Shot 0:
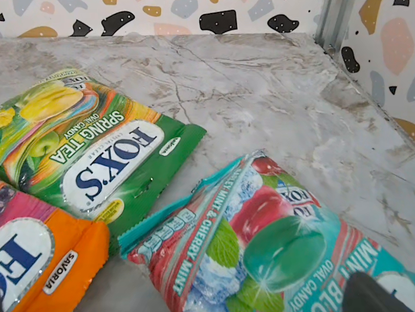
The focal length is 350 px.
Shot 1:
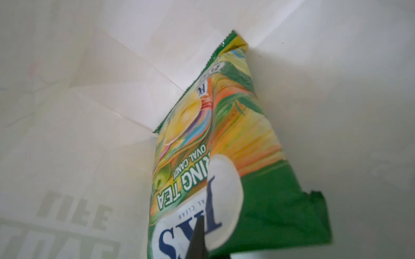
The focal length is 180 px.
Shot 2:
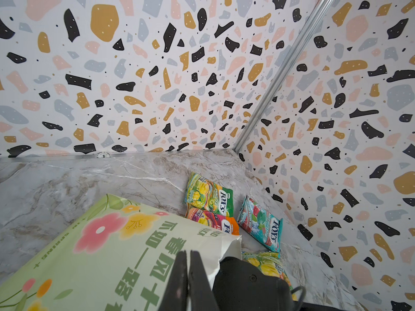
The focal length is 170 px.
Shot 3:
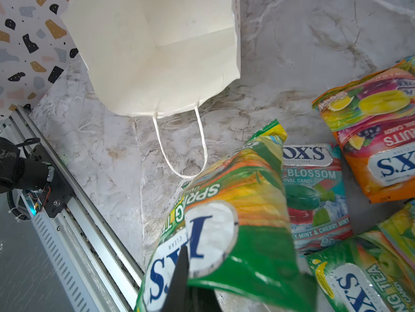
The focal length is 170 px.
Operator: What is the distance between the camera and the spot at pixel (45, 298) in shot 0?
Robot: 7.2in.
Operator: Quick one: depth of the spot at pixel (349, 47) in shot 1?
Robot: 4.6in.
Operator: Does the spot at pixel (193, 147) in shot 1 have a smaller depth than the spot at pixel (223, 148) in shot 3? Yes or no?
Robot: Yes.
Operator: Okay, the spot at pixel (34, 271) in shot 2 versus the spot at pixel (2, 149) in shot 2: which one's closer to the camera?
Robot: The spot at pixel (34, 271) in shot 2.
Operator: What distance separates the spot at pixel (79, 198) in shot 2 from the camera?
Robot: 15.2in.
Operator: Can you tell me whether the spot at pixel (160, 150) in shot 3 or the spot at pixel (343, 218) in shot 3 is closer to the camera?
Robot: The spot at pixel (343, 218) in shot 3.
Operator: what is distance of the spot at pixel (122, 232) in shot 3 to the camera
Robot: 12.4in.
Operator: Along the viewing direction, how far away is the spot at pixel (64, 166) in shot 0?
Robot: 9.5in.
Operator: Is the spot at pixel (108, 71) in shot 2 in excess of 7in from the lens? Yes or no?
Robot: Yes.
